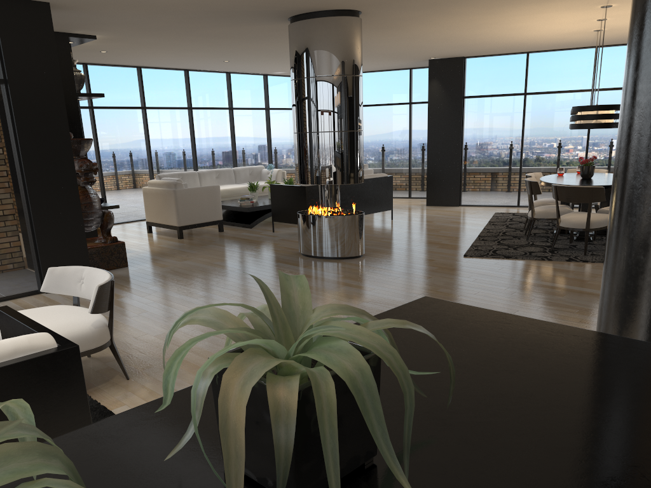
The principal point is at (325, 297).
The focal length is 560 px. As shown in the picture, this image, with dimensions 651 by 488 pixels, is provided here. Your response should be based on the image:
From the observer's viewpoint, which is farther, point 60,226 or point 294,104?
point 294,104

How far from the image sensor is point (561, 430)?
30.2 inches

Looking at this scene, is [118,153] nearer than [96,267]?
No

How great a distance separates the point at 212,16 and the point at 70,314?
4.18 meters

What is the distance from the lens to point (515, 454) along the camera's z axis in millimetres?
715

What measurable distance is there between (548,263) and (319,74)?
3.30m

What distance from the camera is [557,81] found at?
9891 mm

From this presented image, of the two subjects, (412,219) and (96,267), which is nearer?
(96,267)

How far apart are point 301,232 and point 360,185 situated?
7.78 feet

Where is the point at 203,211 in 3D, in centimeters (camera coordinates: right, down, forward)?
(-189, -134, 872)

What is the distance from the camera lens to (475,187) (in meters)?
10.9

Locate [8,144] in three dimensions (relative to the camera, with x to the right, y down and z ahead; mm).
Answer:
(-3005, -1453, 5321)

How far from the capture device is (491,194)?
10836mm

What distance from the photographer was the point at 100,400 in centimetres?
331

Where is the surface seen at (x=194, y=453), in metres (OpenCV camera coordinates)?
(-0.17, 0.21, 0.74)

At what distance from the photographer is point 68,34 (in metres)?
6.76

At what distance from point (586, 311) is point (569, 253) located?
2.20 meters

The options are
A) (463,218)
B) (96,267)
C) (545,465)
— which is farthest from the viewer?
(463,218)

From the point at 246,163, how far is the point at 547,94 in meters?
6.12

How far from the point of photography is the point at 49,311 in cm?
353

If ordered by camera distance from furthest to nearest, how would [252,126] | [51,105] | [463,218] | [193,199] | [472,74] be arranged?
[252,126]
[472,74]
[463,218]
[193,199]
[51,105]

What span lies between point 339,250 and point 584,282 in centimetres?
271

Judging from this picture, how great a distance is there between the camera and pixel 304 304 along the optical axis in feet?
2.23
